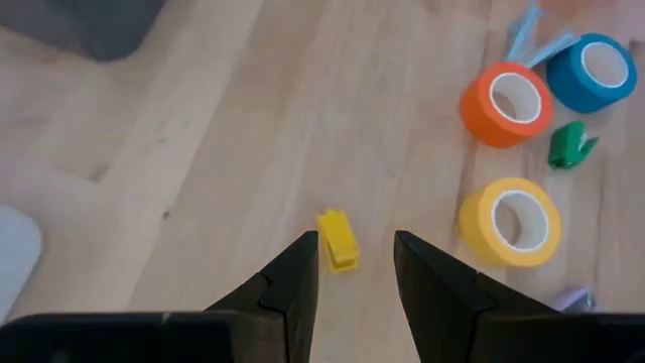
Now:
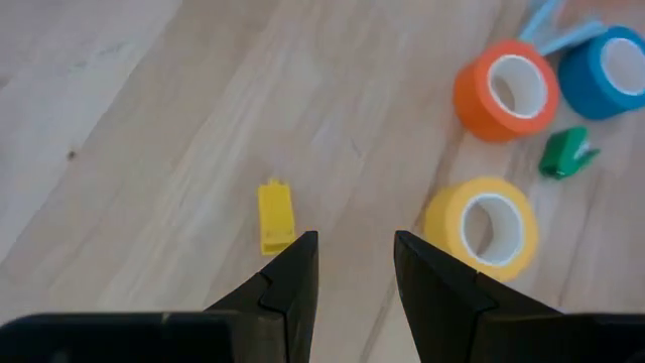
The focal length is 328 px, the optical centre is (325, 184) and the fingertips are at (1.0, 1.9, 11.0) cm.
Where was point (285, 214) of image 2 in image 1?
[346, 235]
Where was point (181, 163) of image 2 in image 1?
[252, 209]
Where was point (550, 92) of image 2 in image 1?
[544, 97]
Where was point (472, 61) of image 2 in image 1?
[471, 84]
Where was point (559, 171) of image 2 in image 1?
[567, 162]
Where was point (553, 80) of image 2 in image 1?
[544, 86]
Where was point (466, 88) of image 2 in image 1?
[471, 106]
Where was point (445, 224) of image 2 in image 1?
[479, 222]
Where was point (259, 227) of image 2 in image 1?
[326, 249]
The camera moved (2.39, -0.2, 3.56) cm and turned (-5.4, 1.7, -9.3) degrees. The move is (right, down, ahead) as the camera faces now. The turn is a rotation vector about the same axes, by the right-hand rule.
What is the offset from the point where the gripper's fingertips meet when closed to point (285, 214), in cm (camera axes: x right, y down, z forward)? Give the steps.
Same point in image 1: (346, 235)
Lens distortion: small
Without the rotation = (346, 235) rotated by (5.4, -1.7, 9.3) degrees = (330, 206)
Parallax in x = 330 − 285 = 45 px
Pixels from centre = 330 − 325 = 5 px
Depth = (focal length × move right − pixels from centre × move ahead) / parallax = (328 × 2.39 − 5 × 3.56) / 45 = (783.92 − 17.8) / 45 = 766.12 / 45 = 17.0 cm
Right of the camera = (x − centre x) × depth / focal length = (285 − 325) × 17.0 / 328 = -2.1 cm
Down from the camera = (y − centre y) × depth / focal length = (214 − 184) × 17.0 / 328 = 1.6 cm
From the fingertips = (right, down, depth) − fingertips = (-2.1, 1.6, 17.0) − (1.0, 1.9, 11.0) = (-3.1, -0.3, 6.0) cm
Would the fingertips close on that exact spot? no
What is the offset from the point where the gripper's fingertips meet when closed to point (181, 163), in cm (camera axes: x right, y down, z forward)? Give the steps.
Same point in image 1: (252, 209)
Lens distortion: small
Without the rotation = (252, 209) rotated by (5.4, -1.7, 9.3) degrees = (241, 165)
Parallax in x = 241 − 181 = 60 px
Pixels from centre = 241 − 325 = -84 px
Depth = (focal length × move right − pixels from centre × move ahead) / parallax = (328 × 2.39 − (-84) × 3.56) / 60 = (783.92 − (-299.04)) / 60 = 1082.96 / 60 = 18.0 cm
Right of the camera = (x − centre x) × depth / focal length = (181 − 325) × 18.0 / 328 = -7.9 cm
Down from the camera = (y − centre y) × depth / focal length = (163 − 184) × 18.0 / 328 = -1.2 cm
From the fingertips = (right, down, depth) − fingertips = (-7.9, -1.2, 18.0) − (1.0, 1.9, 11.0) = (-8.9, -3.1, 7.0) cm
Would the fingertips close on that exact spot? no
